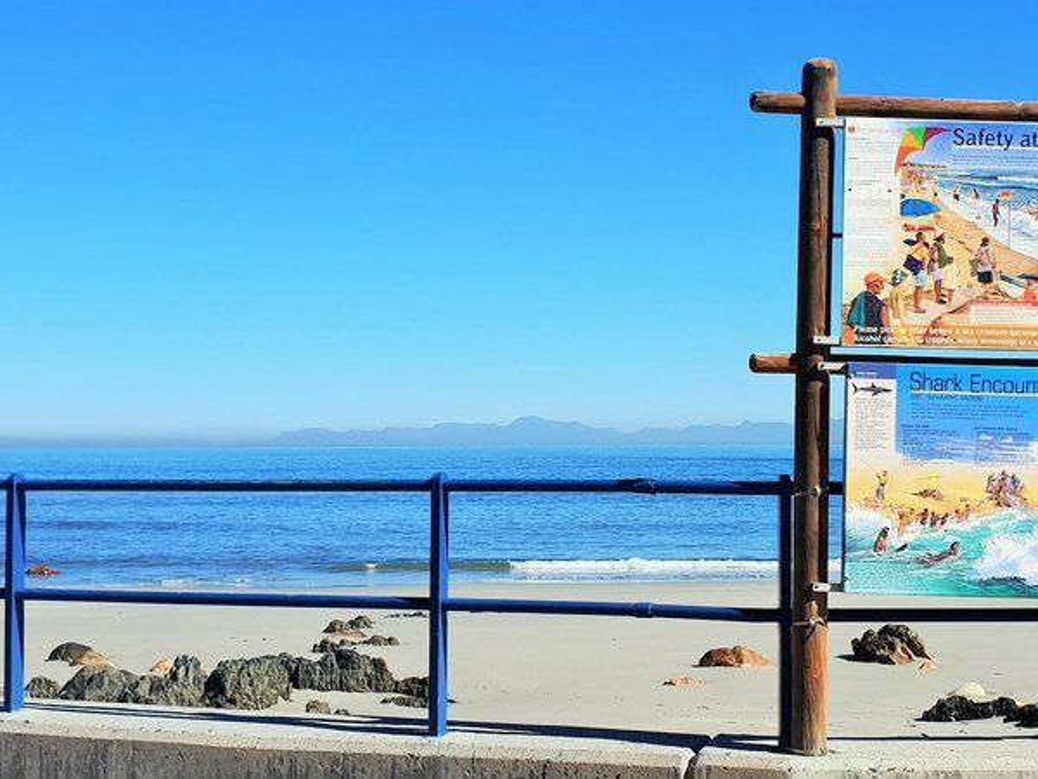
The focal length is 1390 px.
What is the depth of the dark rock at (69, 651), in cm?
1215.6
